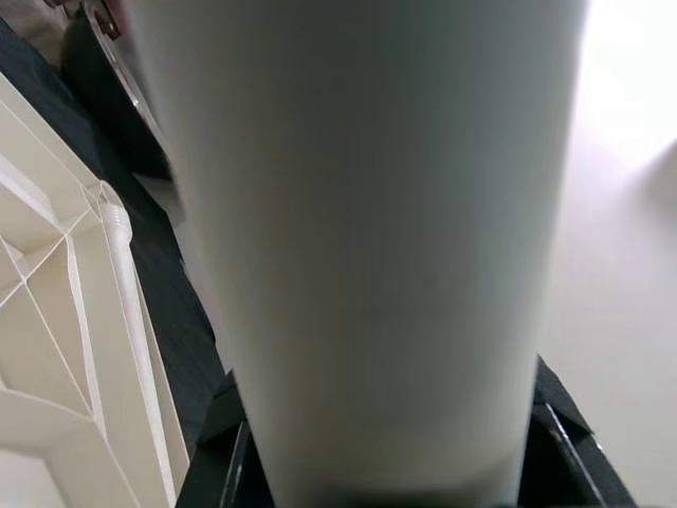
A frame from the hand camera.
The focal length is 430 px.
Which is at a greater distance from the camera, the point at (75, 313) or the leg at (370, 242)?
It's the point at (75, 313).
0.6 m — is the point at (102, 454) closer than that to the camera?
Yes
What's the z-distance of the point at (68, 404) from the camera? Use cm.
Somewhere near 25 cm.
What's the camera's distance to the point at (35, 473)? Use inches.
Estimated at 9 in.
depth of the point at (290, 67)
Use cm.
Its depth is about 4 cm.
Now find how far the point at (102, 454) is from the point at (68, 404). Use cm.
Straight line: 4 cm.
